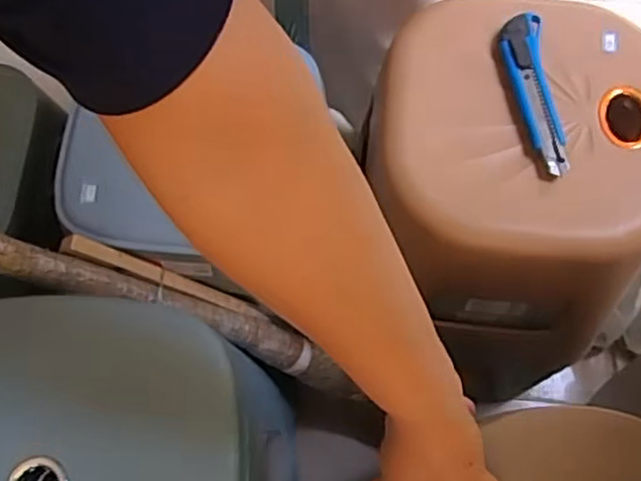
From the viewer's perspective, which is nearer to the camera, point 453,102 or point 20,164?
point 453,102

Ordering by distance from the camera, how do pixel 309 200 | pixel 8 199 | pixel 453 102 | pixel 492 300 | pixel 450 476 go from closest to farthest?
1. pixel 309 200
2. pixel 450 476
3. pixel 453 102
4. pixel 492 300
5. pixel 8 199

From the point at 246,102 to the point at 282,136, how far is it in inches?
0.84

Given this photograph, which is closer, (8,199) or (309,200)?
(309,200)

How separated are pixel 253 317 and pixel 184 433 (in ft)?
0.478

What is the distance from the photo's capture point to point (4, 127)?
0.829 meters

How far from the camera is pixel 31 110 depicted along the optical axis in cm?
82.1

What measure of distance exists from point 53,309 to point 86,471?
160 millimetres

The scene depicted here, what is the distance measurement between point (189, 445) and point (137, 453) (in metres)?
0.057

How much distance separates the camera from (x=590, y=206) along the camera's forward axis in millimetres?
574

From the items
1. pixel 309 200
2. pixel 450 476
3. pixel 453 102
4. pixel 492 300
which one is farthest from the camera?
pixel 492 300

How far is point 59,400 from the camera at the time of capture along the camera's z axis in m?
0.653

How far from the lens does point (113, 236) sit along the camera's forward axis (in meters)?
0.689

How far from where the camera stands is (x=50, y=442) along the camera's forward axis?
0.641m

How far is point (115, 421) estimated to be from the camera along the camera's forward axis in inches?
27.16

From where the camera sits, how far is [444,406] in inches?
16.15

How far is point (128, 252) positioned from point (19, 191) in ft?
0.652

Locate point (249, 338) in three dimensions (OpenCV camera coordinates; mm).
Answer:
(-79, 110, 766)

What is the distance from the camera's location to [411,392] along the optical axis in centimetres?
38.0

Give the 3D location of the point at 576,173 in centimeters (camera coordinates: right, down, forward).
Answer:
(22.1, -5.7, 59.0)

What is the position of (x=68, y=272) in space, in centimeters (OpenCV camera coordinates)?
(-23.6, 3.0, 63.9)

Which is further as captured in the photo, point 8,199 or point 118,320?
point 8,199

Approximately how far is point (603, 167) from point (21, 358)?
0.550 meters
